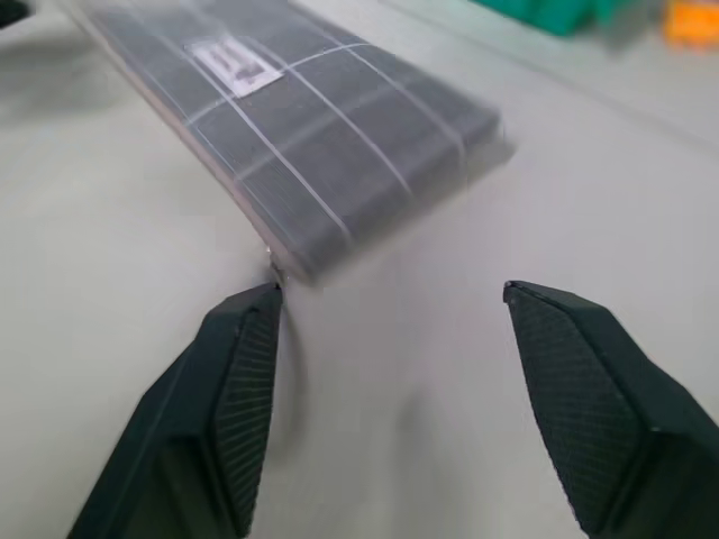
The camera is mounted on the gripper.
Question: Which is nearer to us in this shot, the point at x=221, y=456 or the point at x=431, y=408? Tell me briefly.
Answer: The point at x=221, y=456, by the look of it.

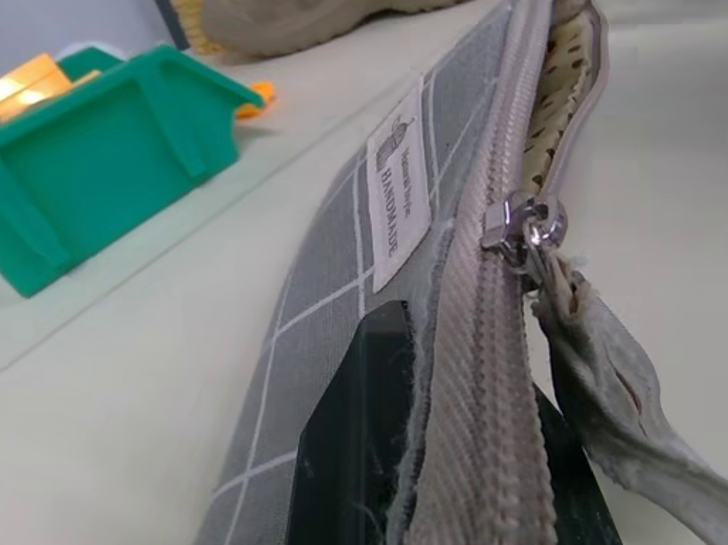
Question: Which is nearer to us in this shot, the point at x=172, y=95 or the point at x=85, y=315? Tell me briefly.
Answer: The point at x=85, y=315, by the look of it.

